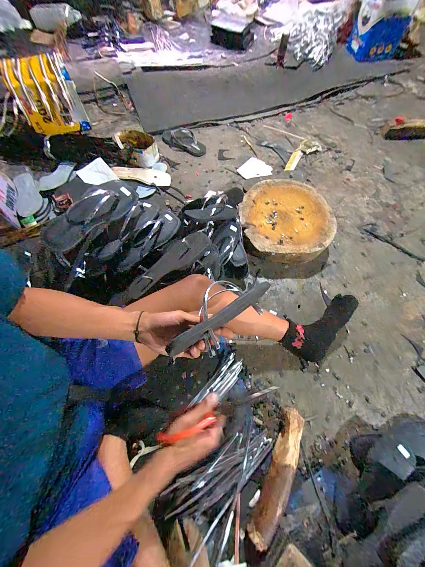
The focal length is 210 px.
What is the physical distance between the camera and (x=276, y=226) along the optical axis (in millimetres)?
780

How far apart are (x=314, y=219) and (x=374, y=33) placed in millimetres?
1823

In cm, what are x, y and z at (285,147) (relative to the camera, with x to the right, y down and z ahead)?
(41.3, -76.8, 119.9)

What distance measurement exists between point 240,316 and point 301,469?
1.359ft

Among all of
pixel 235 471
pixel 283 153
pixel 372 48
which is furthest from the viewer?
pixel 372 48

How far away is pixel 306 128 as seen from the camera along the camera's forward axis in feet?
4.36

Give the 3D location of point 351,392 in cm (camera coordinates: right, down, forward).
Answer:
(40.1, 31.5, 61.2)

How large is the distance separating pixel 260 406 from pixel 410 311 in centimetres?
61.5

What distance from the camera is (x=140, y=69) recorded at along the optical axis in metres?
1.36

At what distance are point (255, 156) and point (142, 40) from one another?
1396mm

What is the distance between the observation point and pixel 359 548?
0.45m

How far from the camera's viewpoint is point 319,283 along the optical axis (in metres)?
0.75

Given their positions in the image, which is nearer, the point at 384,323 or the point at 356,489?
the point at 356,489

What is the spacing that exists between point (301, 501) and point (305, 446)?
109 millimetres

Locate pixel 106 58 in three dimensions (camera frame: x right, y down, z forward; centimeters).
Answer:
(-72.7, -154.0, 145.1)

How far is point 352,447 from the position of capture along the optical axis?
0.55 metres

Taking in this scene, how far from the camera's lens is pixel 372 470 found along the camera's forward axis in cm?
52.1

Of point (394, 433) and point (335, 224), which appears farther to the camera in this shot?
point (335, 224)

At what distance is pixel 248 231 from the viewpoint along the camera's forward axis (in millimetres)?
755

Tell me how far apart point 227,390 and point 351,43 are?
242.0 centimetres

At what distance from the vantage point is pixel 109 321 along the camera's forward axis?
0.37 metres

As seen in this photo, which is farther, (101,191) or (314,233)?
(314,233)

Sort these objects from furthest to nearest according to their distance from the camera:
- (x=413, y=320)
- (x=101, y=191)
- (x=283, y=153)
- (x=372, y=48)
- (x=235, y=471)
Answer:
(x=372, y=48), (x=283, y=153), (x=413, y=320), (x=235, y=471), (x=101, y=191)
